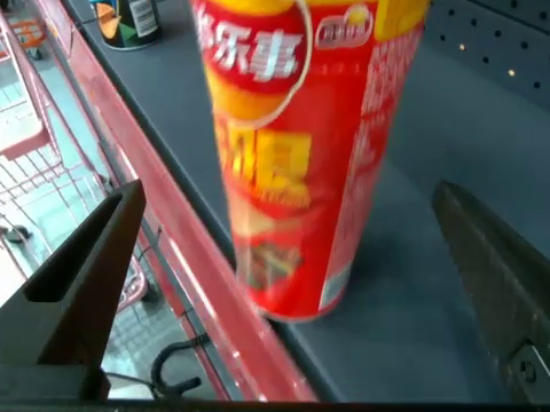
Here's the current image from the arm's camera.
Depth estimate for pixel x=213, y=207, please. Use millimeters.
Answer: 254 millimeters
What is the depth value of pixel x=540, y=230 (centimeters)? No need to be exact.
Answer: 25 centimeters
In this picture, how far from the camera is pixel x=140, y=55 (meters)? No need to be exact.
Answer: 0.37 meters
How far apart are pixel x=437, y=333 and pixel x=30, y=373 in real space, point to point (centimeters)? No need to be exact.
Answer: 20 centimeters
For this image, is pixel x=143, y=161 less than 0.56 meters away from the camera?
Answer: yep
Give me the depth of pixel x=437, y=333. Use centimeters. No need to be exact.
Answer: 21 centimeters
